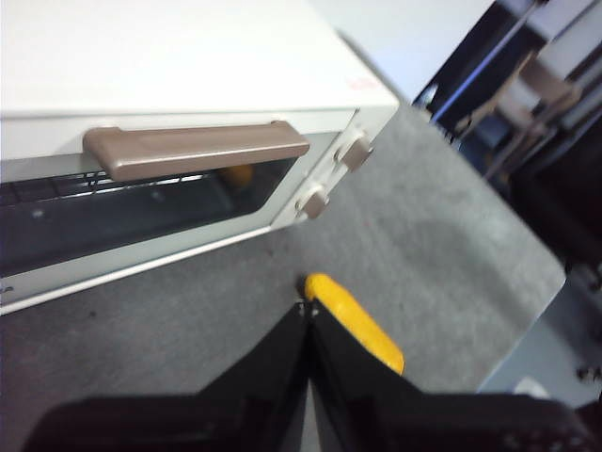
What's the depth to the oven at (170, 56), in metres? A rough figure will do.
0.25
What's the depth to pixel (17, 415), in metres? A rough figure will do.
0.28
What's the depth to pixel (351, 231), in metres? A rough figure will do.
0.58
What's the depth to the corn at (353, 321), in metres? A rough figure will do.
0.43
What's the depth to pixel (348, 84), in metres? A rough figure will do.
0.35
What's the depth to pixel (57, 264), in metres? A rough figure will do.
0.28
